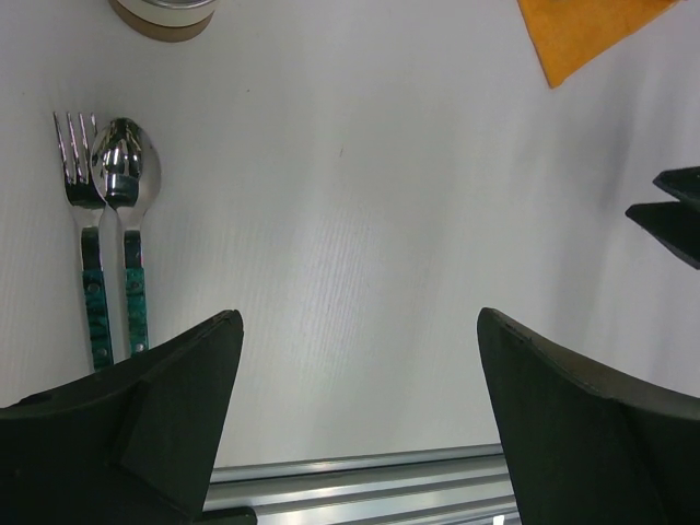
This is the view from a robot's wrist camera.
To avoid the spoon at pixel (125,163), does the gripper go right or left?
right
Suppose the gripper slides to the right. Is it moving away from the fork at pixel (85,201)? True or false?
true
